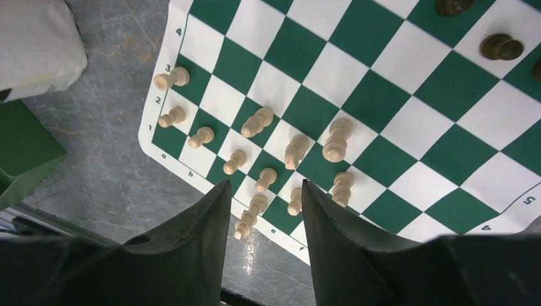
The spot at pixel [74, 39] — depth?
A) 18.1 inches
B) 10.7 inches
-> B)
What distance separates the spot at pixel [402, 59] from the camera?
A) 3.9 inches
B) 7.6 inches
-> B)
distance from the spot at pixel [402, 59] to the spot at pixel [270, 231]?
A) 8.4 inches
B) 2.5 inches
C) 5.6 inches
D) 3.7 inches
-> A)
